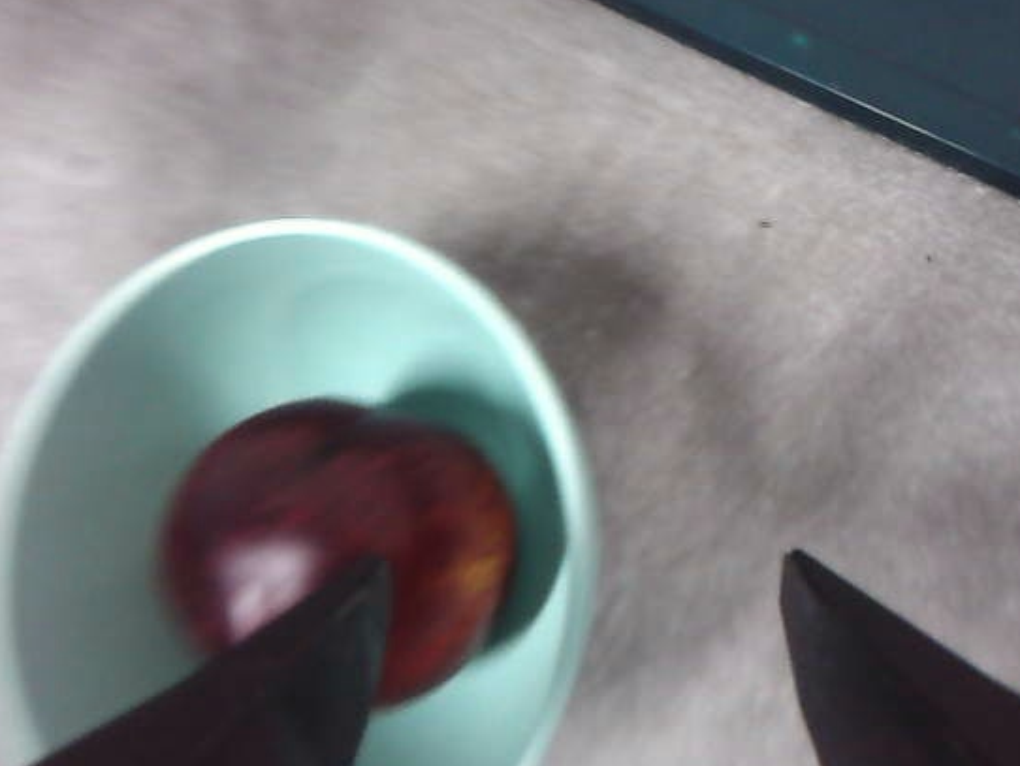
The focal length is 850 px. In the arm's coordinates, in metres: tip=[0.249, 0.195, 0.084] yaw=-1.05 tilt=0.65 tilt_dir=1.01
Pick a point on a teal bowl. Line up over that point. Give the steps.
Teal bowl: at (262, 315)
Going straight down, the gripper lands at: (681, 570)
Offset right in the picture ~ -0.083 m
Offset up in the picture ~ 0.054 m
Picture right, in the arm's axes = (cos(yaw), sin(yaw)) = (cos(-1.05), sin(-1.05)) = (0.498, -0.867)
Picture up, in the arm's axes = (-sin(yaw), cos(yaw)) = (0.867, 0.498)
Move = offset right * picture right + offset up * picture up = -0.083 * (0.498, -0.867) + 0.054 * (0.867, 0.498) = (0.005, 0.099) m
New position = tip + move = (0.249, 0.195) + (0.005, 0.099) = (0.254, 0.294) m
Length of the move = sqrt(0.005**2 + 0.099**2) = 0.099 m
Lined up to begin with (within 0.02 m)? 0.099 >= 0.02, so no
